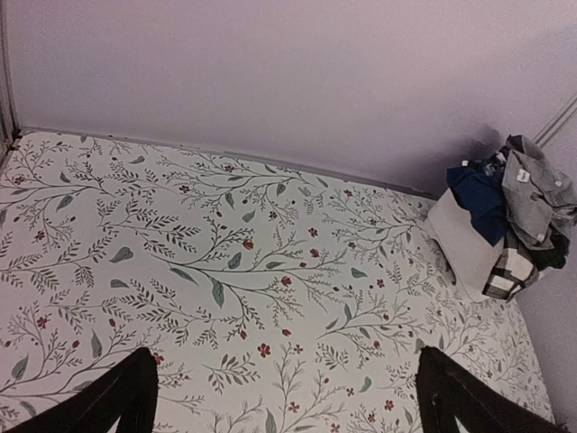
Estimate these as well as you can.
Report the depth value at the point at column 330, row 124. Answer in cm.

53.5

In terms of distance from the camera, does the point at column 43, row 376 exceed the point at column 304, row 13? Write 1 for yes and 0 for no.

0

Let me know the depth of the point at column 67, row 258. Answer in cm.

30.5

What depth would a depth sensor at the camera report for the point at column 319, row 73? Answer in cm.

44.8

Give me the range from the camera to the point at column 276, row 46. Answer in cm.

40.1

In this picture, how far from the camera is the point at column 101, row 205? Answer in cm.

36.7

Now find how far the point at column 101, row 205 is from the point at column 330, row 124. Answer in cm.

39.9

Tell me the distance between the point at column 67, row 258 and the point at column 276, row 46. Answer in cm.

39.9

